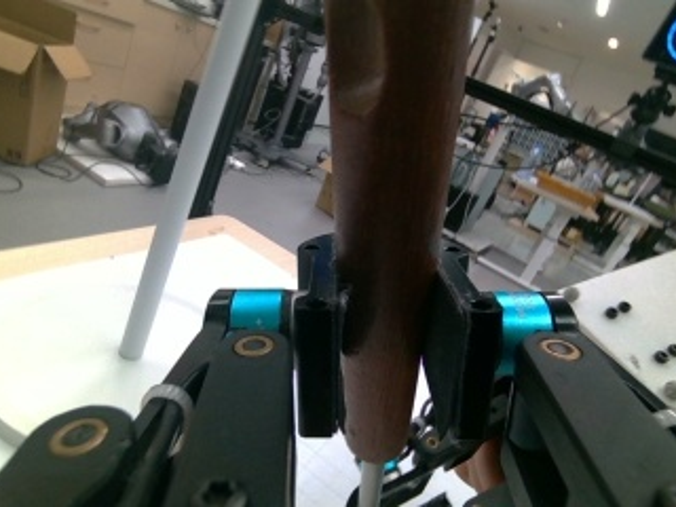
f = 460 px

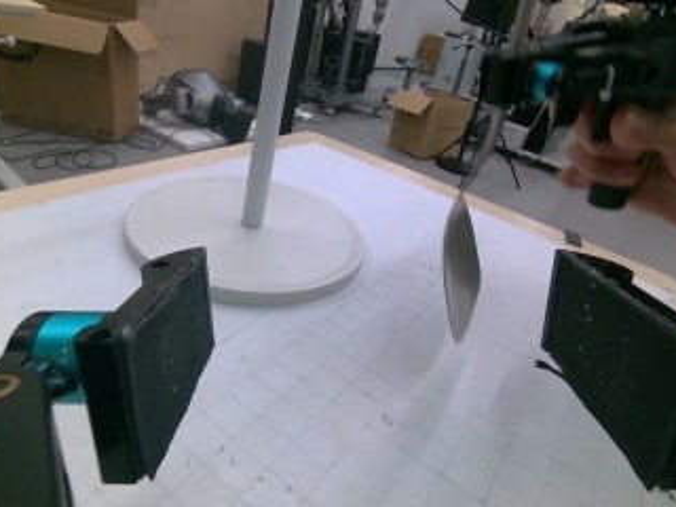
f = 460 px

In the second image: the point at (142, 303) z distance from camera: 7.5 centimeters
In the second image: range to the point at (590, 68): 23.6 centimeters
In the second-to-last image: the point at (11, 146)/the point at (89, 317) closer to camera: the point at (89, 317)
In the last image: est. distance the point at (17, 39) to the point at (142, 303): 238.8 centimeters
